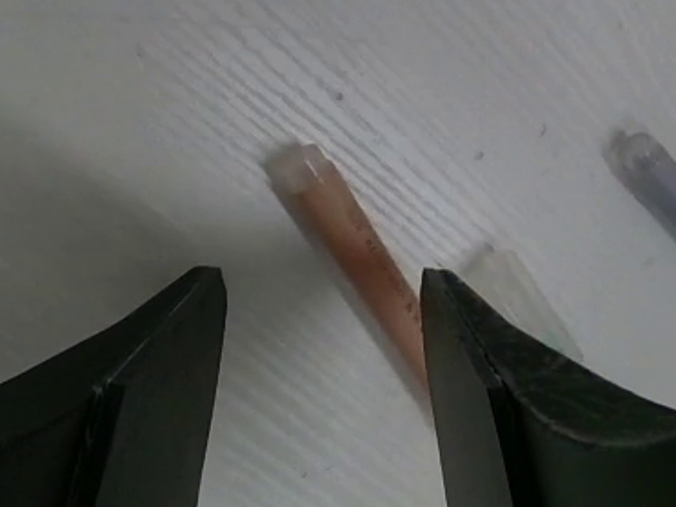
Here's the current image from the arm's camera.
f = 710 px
Depth comparison of the spot at pixel <664, 217> and the spot at pixel <269, 313>: the farther is the spot at pixel <664, 217>.
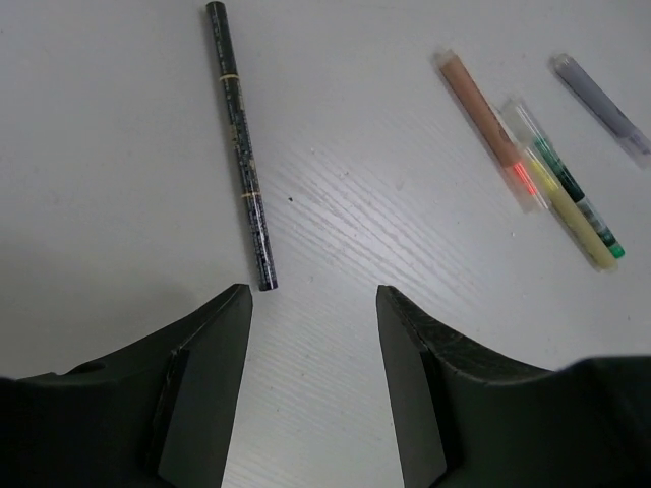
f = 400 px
Depth comparison of the spot at pixel <219, 349> and the spot at pixel <328, 455>: the farther is the spot at pixel <328, 455>.
